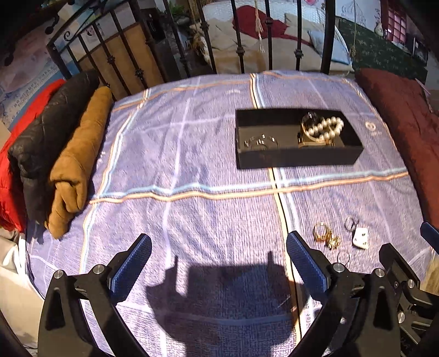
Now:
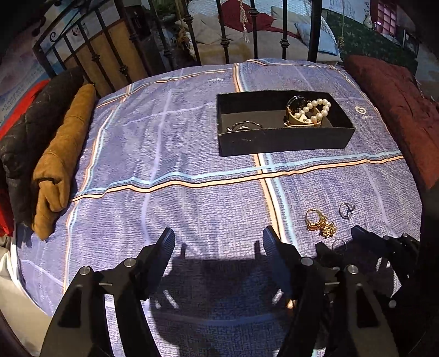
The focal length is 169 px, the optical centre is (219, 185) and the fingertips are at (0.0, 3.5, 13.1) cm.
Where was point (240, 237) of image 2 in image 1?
[254, 247]
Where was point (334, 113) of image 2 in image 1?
[346, 131]
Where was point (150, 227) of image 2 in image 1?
[171, 234]
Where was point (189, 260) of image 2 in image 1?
[207, 265]
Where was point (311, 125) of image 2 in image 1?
[323, 144]
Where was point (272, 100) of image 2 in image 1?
[287, 116]
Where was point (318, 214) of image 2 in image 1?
[325, 227]
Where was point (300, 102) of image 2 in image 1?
[314, 119]
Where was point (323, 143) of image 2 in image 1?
[333, 160]
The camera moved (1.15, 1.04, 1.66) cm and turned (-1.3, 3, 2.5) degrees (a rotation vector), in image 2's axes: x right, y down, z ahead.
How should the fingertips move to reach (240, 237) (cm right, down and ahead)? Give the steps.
In image 1: (254, 247)
Lens distortion: small
With the camera's turn undone = (254, 247) rotated by (1.3, -3, -2.5) degrees = (247, 241)
Parallax in x = 247 - 240 = 7 px, too small to triangulate
Depth ~ 16.2 cm
Right of the camera ~ 2.1 cm
Down from the camera ~ 5.3 cm
From the fingertips = (right, down, depth) - fingertips = (2.1, 5.3, 16.2) - (0.0, 3.5, 13.1) = (2.1, 1.8, 3.1) cm
Between the fingers? no
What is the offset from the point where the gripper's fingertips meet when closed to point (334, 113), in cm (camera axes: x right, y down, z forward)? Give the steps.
In image 1: (346, 131)
Lens distortion: too large to triangulate
Depth ~ 21.1 cm
Right of the camera ~ 19.0 cm
Down from the camera ~ -11.9 cm
From the fingertips = (right, down, depth) - fingertips = (19.0, -11.9, 21.1) - (0.0, 3.5, 13.1) = (19.0, -15.4, 8.0) cm
Between the fingers? no
